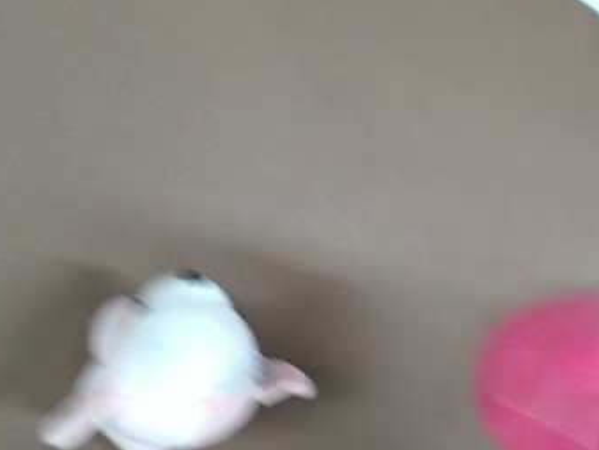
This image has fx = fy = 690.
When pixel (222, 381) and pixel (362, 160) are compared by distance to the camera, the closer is pixel (222, 381).
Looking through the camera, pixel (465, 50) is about 691 mm away.
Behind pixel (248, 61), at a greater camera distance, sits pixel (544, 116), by 140 mm.
